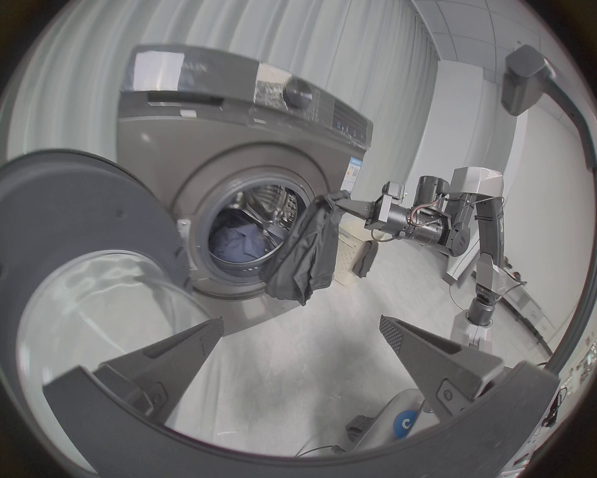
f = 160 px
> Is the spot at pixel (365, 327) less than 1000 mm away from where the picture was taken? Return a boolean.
true
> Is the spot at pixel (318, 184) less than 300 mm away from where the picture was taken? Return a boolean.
false
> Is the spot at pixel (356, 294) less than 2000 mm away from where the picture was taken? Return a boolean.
true
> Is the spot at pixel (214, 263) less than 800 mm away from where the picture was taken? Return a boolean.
true
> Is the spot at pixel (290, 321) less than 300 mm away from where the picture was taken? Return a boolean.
false
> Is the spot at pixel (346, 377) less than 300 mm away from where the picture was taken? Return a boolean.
false
